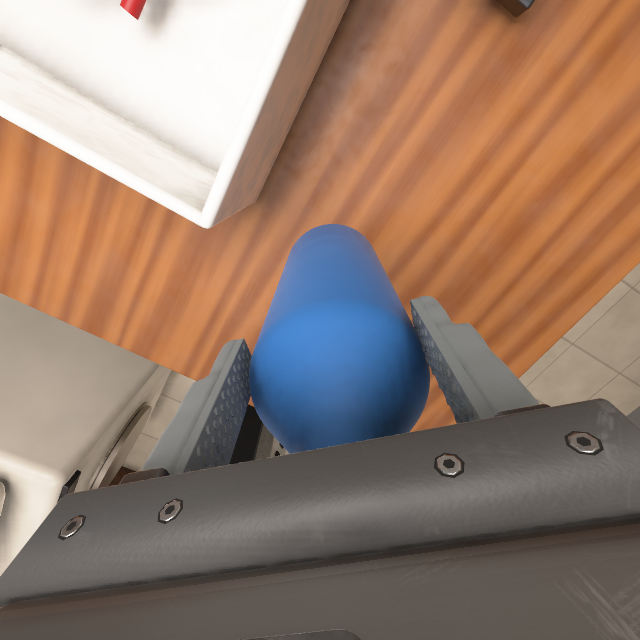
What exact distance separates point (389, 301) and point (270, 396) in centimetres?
6.4

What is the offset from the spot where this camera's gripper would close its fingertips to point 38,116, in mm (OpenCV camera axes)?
(-217, -162, 99)

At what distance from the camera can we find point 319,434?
103mm

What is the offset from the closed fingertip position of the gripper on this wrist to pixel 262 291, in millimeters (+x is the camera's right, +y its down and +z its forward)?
(-93, -52, 358)

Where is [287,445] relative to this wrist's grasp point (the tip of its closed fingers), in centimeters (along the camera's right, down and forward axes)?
(-1.6, 3.7, -3.3)

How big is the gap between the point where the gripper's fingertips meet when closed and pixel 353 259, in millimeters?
54

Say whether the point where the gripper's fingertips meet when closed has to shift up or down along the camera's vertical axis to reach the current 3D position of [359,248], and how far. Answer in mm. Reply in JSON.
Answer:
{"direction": "up", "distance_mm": 54}

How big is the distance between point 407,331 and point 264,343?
57mm

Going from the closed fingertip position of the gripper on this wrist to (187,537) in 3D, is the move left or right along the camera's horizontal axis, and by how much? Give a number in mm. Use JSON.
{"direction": "left", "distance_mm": 27}

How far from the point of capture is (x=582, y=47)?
1.224 feet

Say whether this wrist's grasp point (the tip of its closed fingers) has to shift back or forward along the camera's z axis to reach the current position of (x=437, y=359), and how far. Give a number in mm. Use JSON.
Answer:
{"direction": "back", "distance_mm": 42}

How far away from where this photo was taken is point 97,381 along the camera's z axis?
3.350 ft

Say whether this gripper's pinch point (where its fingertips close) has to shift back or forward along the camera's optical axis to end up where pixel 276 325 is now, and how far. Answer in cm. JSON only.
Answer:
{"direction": "back", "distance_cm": 2.0}

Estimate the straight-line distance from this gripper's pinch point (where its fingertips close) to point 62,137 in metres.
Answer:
0.26

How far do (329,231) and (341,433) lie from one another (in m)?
0.18

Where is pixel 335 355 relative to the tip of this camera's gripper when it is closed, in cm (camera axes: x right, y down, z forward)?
(0.1, 0.4, -3.7)

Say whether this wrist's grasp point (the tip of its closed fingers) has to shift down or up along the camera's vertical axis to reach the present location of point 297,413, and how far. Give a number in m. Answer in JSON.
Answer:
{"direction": "down", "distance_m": 0.024}

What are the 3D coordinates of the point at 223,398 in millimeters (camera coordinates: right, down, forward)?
(-34, 28, 119)

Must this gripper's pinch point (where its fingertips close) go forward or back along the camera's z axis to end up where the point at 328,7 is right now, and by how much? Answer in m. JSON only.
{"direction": "forward", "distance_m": 0.124}

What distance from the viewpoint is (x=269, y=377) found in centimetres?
12.6
